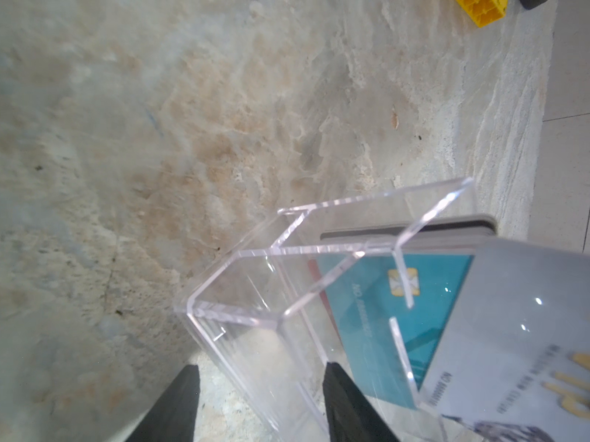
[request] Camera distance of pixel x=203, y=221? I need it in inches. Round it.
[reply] About 3 inches.
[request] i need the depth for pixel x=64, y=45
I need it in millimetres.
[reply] I'd estimate 60 millimetres.
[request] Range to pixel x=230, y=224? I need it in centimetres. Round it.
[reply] 10 centimetres, roughly.
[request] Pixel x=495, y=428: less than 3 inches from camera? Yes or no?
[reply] No.
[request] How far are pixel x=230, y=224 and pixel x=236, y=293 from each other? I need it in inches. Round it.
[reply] I'd say 1 inch.
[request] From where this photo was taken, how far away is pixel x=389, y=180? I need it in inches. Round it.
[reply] Pixel x=389, y=180 sits about 6 inches away.
